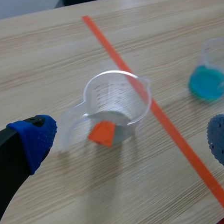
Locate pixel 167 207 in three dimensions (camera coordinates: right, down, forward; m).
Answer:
(0.079, 0.137, 0.268)

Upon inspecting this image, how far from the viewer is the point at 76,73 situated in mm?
403

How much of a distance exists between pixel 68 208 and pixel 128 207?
0.083 meters

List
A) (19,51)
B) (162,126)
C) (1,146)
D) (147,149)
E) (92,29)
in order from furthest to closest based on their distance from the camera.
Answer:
(92,29)
(19,51)
(162,126)
(147,149)
(1,146)

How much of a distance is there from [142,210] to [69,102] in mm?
222

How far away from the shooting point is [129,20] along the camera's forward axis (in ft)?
1.722

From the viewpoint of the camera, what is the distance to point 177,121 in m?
0.350

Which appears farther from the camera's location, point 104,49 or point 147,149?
point 104,49

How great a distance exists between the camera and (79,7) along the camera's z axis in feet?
1.786

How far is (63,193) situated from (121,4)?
0.538 meters

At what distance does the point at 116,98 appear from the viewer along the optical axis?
0.333 m

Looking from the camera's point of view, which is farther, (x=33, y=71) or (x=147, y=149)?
(x=33, y=71)

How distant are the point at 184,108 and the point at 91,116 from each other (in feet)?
0.647

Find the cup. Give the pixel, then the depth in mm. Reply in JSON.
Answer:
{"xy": [115, 104], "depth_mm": 348}

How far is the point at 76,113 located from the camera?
0.854ft

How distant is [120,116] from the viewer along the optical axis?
1.142ft

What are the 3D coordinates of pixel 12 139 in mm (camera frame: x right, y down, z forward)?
(-40, 11, 77)

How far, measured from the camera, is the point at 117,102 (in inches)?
13.50
